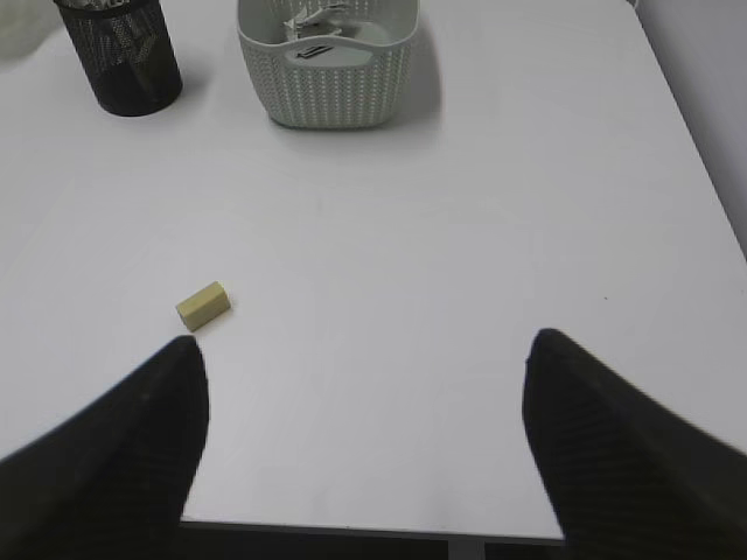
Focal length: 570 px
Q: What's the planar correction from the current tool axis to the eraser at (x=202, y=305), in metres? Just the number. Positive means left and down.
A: [0.103, 0.104]
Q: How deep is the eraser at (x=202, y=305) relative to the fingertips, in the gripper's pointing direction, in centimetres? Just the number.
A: 22.2
